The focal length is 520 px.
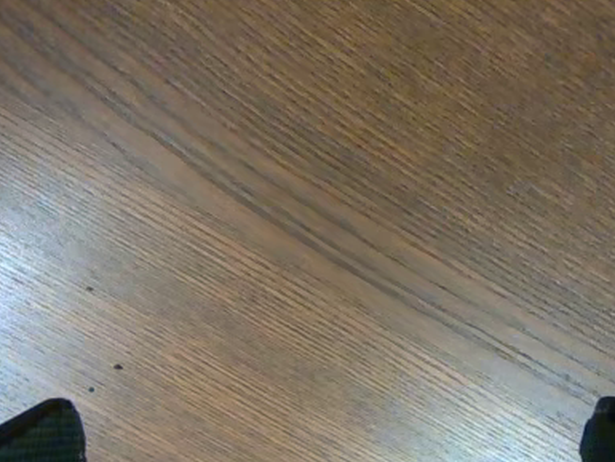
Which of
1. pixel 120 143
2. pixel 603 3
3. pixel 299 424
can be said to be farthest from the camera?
pixel 299 424

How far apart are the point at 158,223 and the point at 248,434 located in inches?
3.56

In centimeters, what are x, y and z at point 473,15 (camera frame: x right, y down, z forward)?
(5.0, -6.5, 15.3)

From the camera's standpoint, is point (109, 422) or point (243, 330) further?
point (109, 422)

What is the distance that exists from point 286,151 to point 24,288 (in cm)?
11.5

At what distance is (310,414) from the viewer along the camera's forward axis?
20.0 centimetres

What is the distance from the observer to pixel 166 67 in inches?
6.77

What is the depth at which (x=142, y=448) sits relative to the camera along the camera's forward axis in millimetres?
216

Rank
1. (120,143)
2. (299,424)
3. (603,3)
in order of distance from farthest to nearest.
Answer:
1. (299,424)
2. (120,143)
3. (603,3)

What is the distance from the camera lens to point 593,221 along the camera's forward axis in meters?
0.16

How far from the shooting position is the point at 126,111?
17.8cm

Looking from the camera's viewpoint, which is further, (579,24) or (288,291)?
(288,291)

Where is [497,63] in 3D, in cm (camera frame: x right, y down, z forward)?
(5.8, -5.1, 15.5)

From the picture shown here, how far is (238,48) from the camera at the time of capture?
0.547 feet

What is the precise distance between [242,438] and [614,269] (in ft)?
0.50

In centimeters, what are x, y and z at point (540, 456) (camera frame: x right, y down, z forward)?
(8.9, 8.6, 18.9)

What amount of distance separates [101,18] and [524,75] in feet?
0.44

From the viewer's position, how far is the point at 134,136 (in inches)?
7.09

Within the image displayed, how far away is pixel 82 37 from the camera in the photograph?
0.17 metres

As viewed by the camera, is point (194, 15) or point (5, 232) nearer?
point (194, 15)

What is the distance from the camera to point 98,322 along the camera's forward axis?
20.2 cm

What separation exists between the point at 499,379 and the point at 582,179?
0.251 ft
